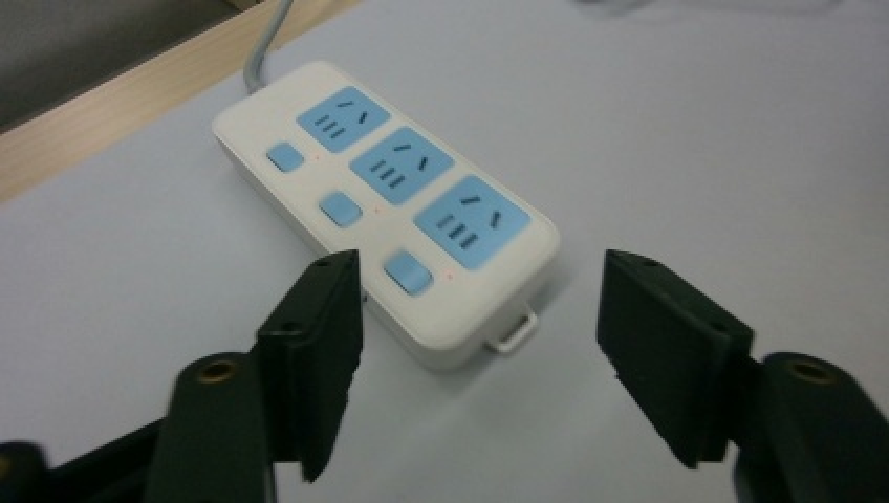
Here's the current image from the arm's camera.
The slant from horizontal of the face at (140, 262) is 0°.
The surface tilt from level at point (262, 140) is 3°.
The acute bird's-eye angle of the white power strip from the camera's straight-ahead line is 40°.
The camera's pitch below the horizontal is 57°.
